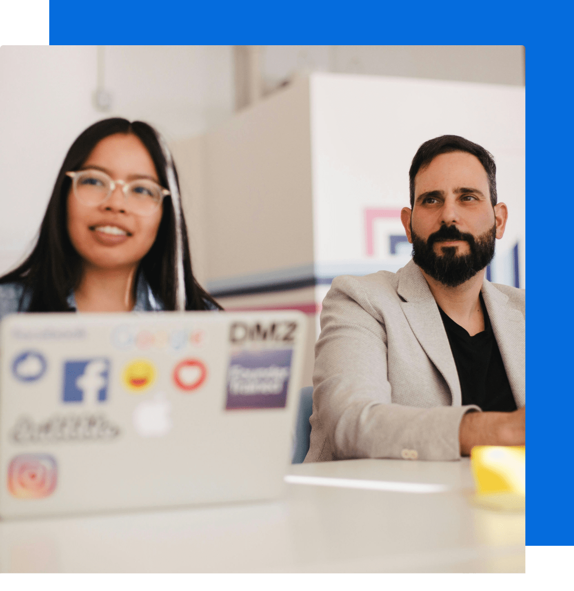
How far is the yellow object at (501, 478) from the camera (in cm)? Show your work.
Opposite edges: (497, 446), (497, 509)
Actual size: about 7.8 cm
Size in pixels = 509 - 446 = 63 px
Focal length: about 640 px
Distance from the camera = focal length * actual size / size in pixels = 640 * 7.8 / 63 = 79.2 cm
